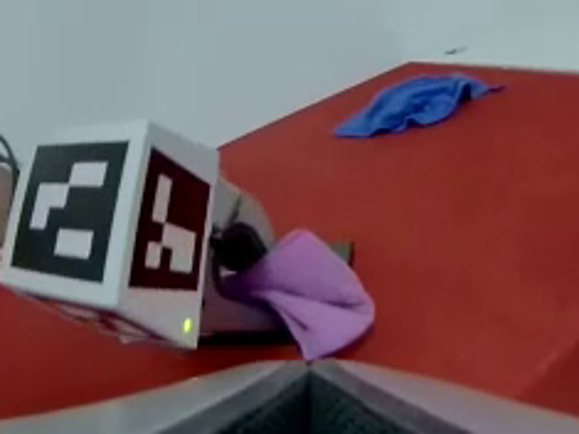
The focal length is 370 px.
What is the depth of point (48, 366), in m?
0.36
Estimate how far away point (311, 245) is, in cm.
27.8
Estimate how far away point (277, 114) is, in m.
0.94
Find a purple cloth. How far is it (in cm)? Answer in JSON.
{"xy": [304, 282], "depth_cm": 26.6}
